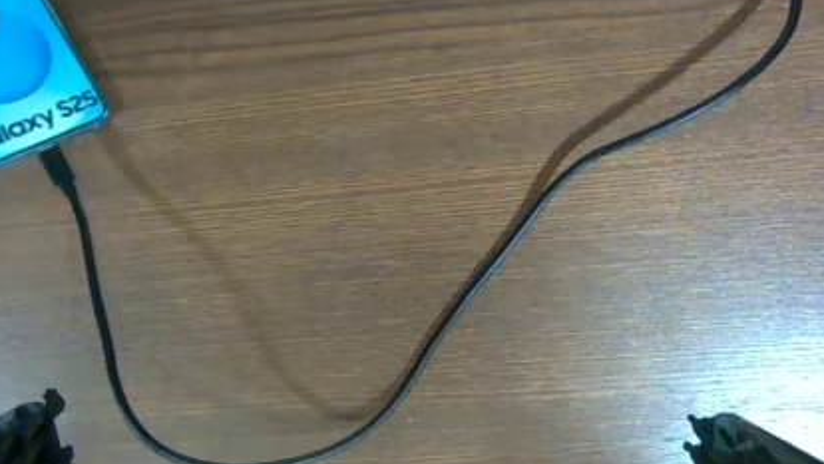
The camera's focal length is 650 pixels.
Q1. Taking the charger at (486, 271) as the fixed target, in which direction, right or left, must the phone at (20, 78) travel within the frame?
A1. Right

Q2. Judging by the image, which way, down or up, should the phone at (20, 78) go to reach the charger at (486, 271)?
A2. Down

